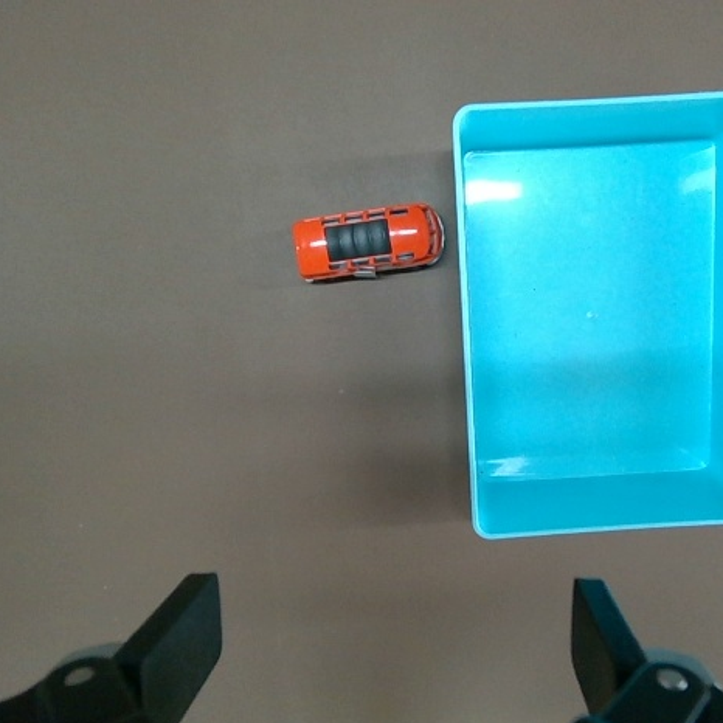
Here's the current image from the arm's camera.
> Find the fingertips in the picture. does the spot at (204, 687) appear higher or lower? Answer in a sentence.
In the picture, the spot at (204, 687) appears lower than the fingertips.
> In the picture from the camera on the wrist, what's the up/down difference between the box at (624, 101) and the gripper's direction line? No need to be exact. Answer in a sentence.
The box is 0.21 m up.
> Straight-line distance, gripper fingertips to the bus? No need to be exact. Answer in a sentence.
The fingertips are 0.35 m from the bus.
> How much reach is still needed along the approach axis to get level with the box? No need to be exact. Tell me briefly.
Close to 0.26 m.
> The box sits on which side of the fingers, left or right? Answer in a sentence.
For the box, it's right.
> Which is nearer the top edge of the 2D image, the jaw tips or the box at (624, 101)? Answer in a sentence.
The box at (624, 101) is nearer the top of the 2D image than the jaw tips.
